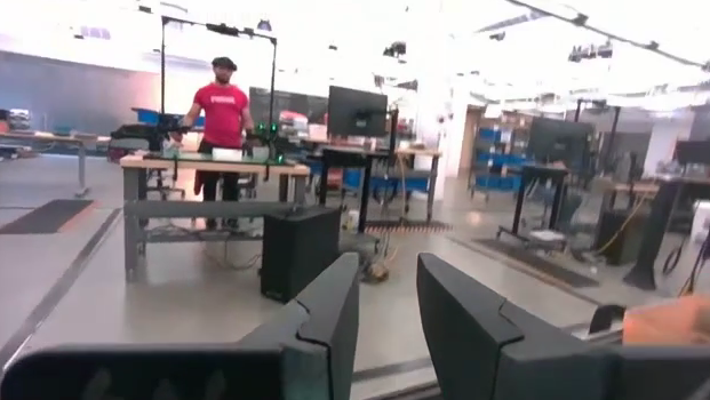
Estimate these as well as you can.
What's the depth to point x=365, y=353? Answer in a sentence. Looking through the camera, point x=365, y=353 is about 194.4 centimeters away.
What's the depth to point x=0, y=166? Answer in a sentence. Looking through the camera, point x=0, y=166 is about 521.4 centimeters away.
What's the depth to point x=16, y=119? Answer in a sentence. Looking through the camera, point x=16, y=119 is about 451.4 centimeters away.
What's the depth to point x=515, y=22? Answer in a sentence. Looking through the camera, point x=515, y=22 is about 502.3 centimeters away.
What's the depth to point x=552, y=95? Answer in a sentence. Looking through the camera, point x=552, y=95 is about 531.8 centimeters away.
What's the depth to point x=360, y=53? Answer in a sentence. Looking through the camera, point x=360, y=53 is about 524.6 centimeters away.
